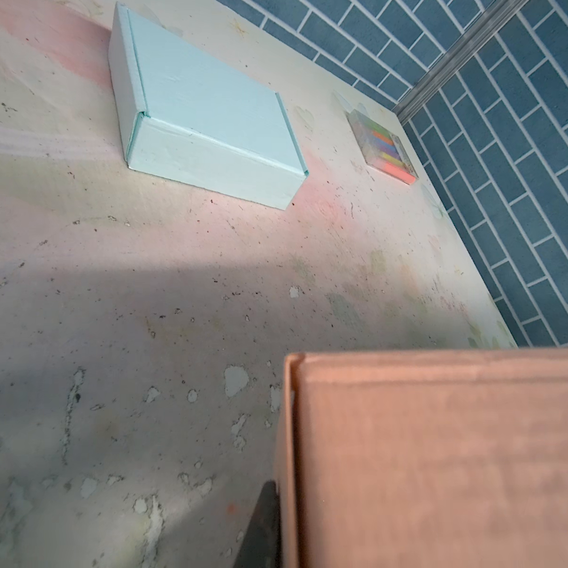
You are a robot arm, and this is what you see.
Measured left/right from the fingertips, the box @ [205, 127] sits 5.9 cm to the left.
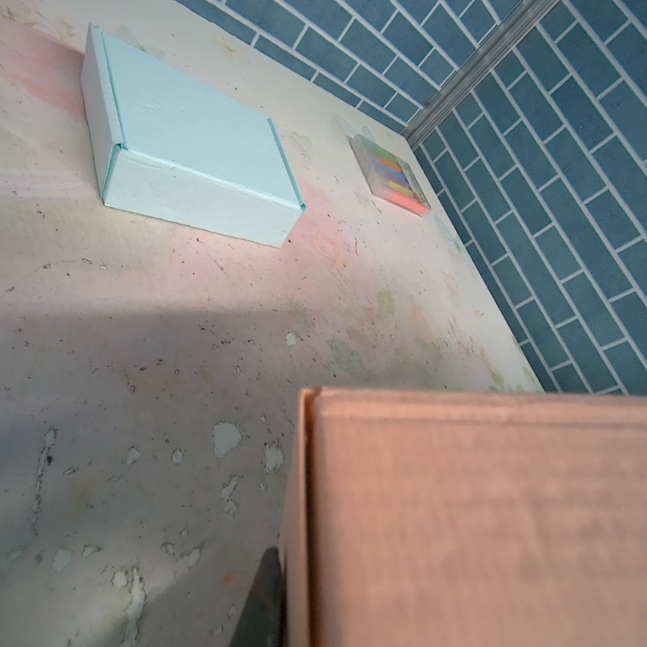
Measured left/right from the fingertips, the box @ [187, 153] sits 6.9 cm to the left.
